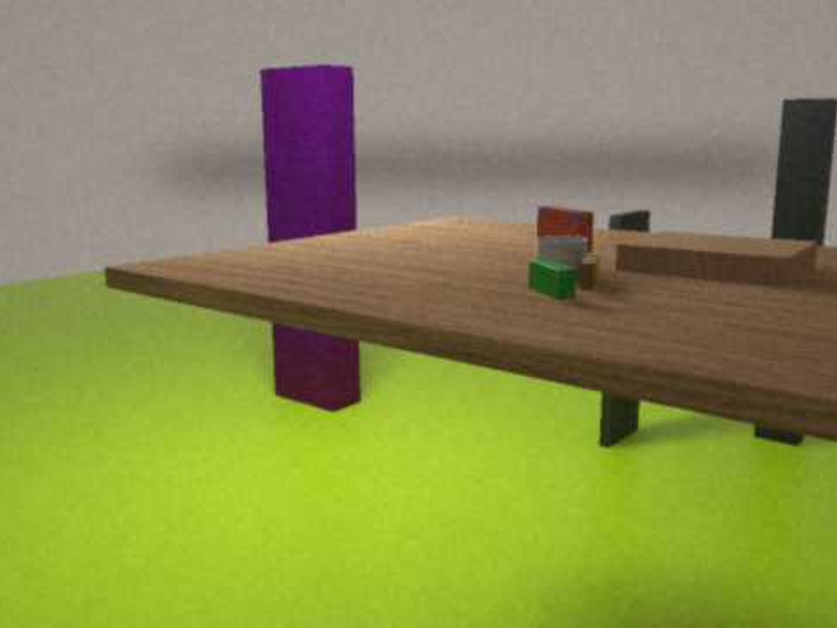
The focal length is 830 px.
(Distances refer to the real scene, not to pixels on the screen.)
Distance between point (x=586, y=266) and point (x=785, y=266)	23.8 cm
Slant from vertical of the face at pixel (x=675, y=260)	0°
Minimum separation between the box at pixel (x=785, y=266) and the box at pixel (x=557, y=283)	16.0 cm
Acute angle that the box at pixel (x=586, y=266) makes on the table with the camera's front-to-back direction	16°
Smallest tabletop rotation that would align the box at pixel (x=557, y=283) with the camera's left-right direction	72°
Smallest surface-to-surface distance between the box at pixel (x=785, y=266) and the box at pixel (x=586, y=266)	6.8 cm
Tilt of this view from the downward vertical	77°
